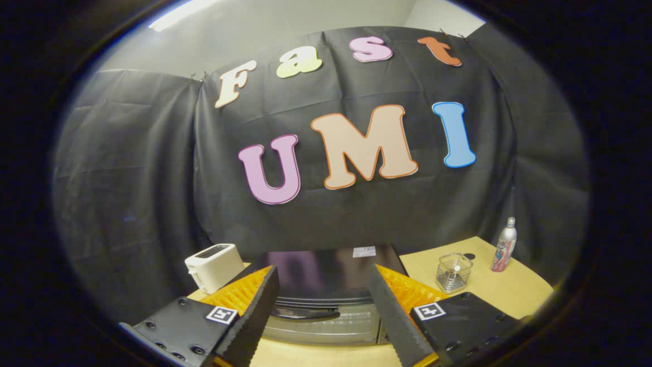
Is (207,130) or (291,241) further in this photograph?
(207,130)

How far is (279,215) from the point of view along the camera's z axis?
732 millimetres

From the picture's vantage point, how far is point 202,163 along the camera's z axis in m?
0.798

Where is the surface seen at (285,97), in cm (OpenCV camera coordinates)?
(-17.5, -42.8, 70.4)

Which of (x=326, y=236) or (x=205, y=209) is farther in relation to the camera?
(x=205, y=209)

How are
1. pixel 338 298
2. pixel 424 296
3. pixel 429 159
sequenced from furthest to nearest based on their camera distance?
1. pixel 429 159
2. pixel 338 298
3. pixel 424 296

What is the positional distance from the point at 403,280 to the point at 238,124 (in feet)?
2.961

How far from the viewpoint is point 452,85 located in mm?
538

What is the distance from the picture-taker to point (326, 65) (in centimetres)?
65.6

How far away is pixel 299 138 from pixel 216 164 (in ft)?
1.495

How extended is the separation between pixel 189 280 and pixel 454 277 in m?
1.132

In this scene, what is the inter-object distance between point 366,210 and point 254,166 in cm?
50.4

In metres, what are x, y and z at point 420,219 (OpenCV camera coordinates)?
(0.361, 0.153, 0.624)

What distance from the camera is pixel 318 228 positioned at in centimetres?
70.1

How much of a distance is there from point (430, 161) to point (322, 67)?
64.0 cm

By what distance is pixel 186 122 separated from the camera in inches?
30.75

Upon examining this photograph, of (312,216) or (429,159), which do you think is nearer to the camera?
(429,159)

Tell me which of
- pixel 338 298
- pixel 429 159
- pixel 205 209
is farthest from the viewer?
pixel 205 209

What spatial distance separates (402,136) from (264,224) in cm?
69.3

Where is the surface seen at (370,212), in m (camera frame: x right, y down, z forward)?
(0.166, 0.121, 0.655)

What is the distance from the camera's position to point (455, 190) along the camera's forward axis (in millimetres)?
585

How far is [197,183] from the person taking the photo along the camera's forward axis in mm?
796

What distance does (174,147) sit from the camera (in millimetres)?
715
